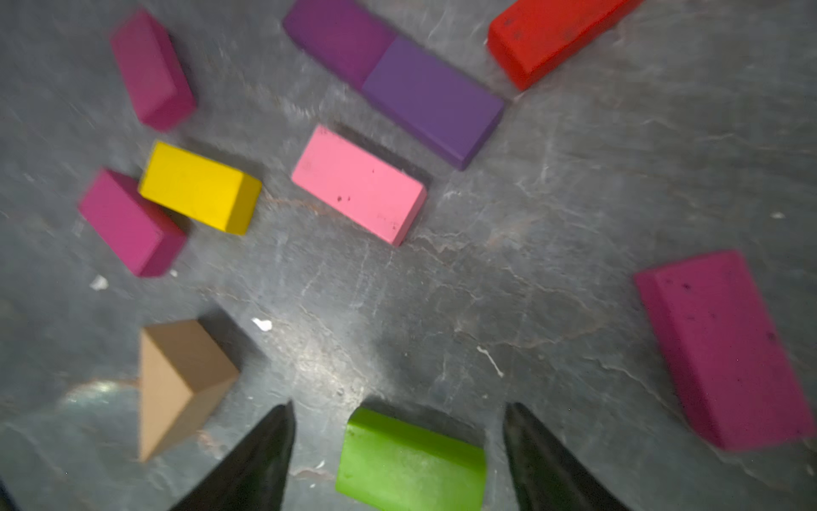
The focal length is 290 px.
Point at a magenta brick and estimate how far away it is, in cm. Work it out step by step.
Location: (129, 220)
Opposite edges: (93, 181), (170, 266)
Size in pixels = √((170 - 93)² + (266 - 181)²) = 115 px
True size ≈ 6.4 cm
Distance from the camera = focal length × true size / size in pixels = 290 × 6.4 / 115 = 16.1 cm
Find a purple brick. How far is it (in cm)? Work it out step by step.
Location: (429, 98)
Opposite edges: (377, 64), (486, 138)
Size in pixels = √((486 - 377)² + (138 - 64)²) = 132 px
True size ≈ 6.1 cm
Distance from the camera = focal length × true size / size in pixels = 290 × 6.1 / 132 = 13.4 cm
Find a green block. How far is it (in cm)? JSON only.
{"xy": [407, 469], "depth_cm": 11.9}
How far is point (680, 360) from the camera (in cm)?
10.6
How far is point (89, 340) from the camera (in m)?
0.175
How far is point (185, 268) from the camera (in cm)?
16.6
